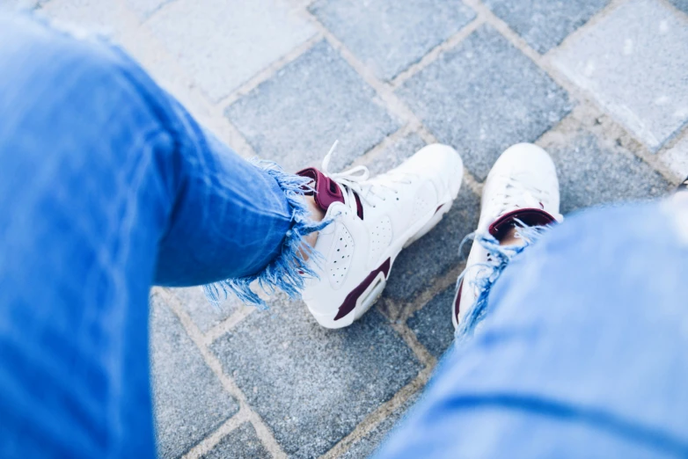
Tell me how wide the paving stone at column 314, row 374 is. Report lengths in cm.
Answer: 19.5 centimetres
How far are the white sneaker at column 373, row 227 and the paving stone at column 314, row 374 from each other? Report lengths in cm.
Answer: 20.9 centimetres
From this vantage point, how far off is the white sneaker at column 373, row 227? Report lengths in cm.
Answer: 76.3 centimetres
